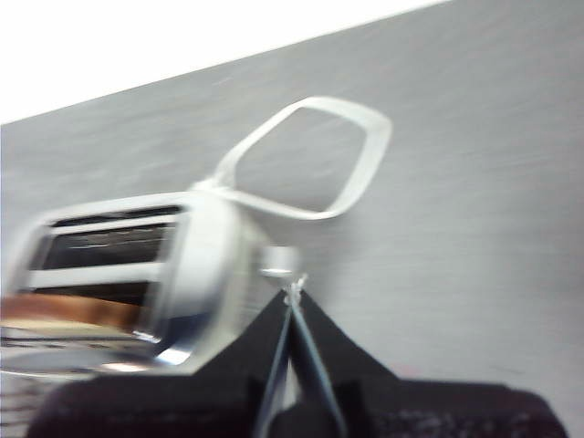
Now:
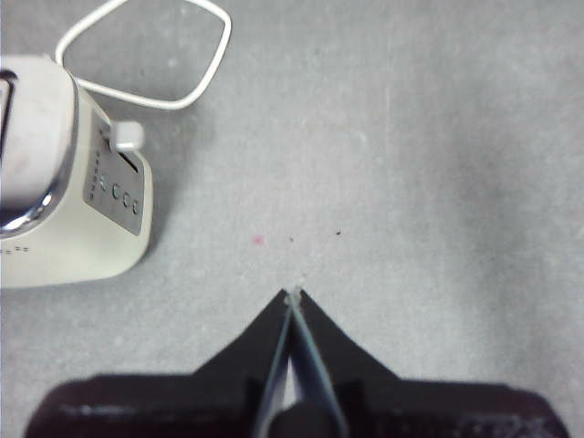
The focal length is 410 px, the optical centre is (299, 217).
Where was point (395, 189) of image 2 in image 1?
out of view
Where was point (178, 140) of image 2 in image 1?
[326, 250]
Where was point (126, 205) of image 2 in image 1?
hidden
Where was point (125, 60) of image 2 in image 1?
[282, 172]
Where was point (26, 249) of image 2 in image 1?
hidden
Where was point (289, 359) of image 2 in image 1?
on the gripper
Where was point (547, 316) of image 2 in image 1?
out of view
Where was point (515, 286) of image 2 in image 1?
out of view
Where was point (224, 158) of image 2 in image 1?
[372, 270]
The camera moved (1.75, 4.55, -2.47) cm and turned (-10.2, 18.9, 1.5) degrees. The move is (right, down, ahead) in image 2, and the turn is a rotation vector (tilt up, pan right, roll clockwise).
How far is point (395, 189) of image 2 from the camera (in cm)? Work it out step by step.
Match in image 1: out of view, so can't triangulate
Estimated depth ~ 46.5 cm
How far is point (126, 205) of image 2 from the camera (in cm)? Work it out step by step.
Match in image 1: hidden, so can't triangulate
Estimated depth ~ 38.2 cm
